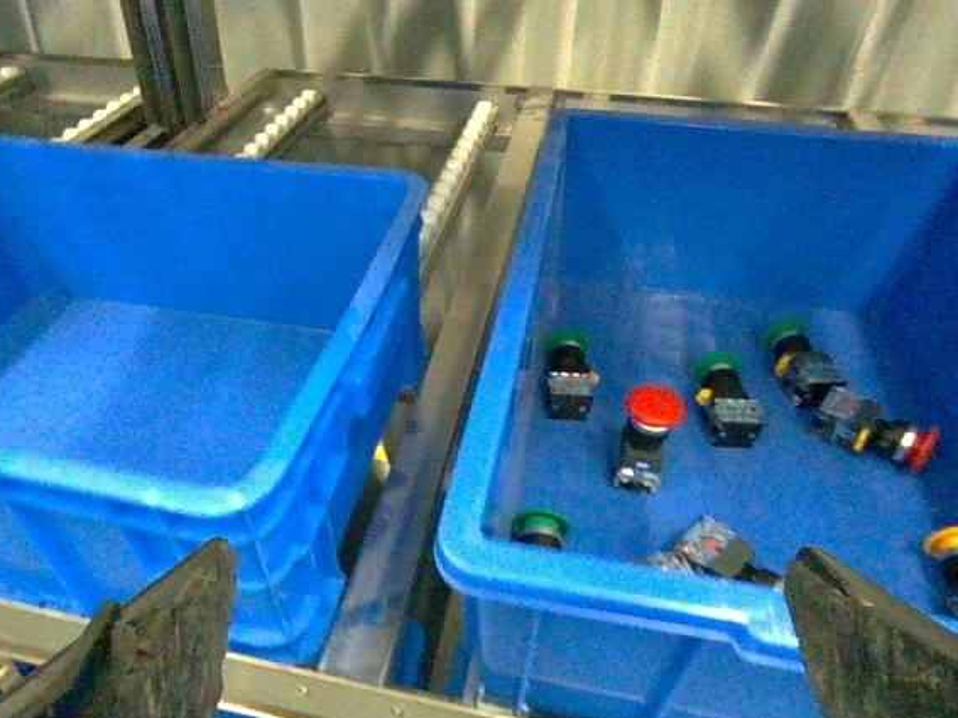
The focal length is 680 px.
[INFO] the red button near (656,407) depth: 48.4 centimetres
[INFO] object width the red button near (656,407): 4.2 centimetres
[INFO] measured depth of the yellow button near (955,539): 42.3 centimetres
